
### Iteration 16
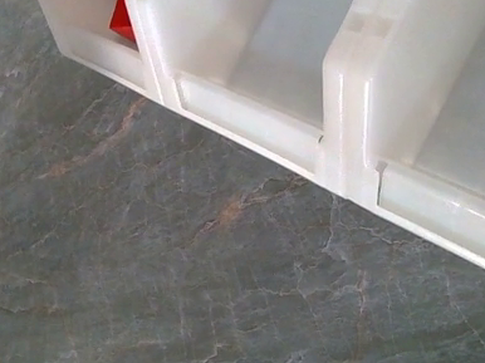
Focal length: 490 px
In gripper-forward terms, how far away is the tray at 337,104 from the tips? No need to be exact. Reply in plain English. The along-axis distance from the fingertips to the tray at 337,104 works out to 10 centimetres.
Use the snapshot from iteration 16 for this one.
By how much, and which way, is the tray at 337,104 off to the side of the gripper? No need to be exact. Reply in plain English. I need to move sideways to line up with the tray at 337,104, and the move is 3 centimetres to the right.

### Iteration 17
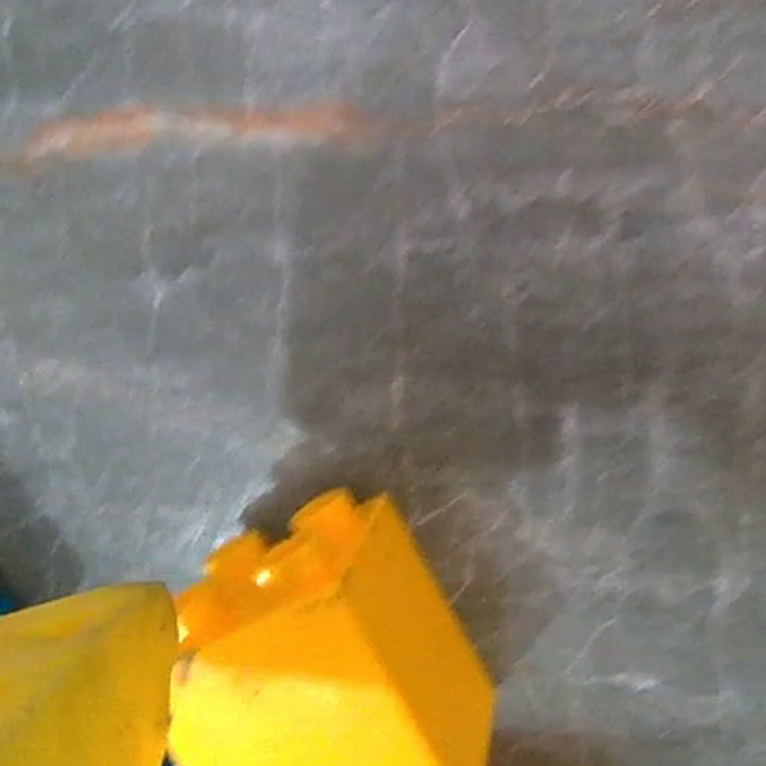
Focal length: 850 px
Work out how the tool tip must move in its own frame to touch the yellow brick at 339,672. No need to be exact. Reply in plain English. To bring the fingertips to the yellow brick at 339,672, the gripper must move 2 centimetres to the left, 1 centimetre down and 1 centimetre forward.
